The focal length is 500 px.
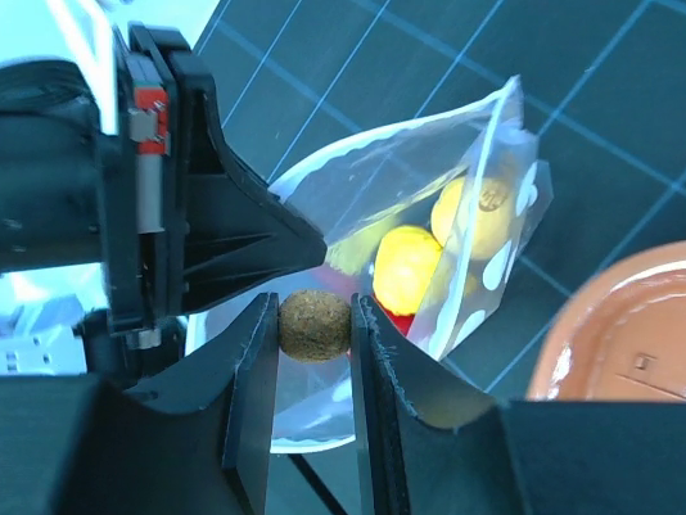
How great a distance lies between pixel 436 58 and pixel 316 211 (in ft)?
0.996

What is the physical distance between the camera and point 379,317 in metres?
0.119

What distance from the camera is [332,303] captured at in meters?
0.137

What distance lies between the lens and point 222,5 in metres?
0.613

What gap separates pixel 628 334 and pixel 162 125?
1.138ft

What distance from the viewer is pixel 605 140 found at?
39.4 cm

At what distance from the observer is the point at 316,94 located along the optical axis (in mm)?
533

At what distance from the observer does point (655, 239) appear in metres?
0.374

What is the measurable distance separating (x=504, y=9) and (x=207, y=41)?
368 millimetres

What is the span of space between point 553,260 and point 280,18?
1.304ft

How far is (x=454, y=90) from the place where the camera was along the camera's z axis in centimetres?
45.7

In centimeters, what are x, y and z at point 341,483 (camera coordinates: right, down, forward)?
(-0.2, 21.8, 49.1)

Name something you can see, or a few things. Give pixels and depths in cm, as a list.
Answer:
- small round tan fruit (315, 326): 13.2 cm

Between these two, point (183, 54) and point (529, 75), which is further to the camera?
point (529, 75)

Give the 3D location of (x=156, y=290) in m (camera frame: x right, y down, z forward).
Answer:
(-0.068, 0.012, 0.181)

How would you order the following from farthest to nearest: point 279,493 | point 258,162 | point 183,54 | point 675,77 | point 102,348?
point 258,162 > point 279,493 > point 102,348 > point 675,77 > point 183,54

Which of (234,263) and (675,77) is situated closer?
(234,263)

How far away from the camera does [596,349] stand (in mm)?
366
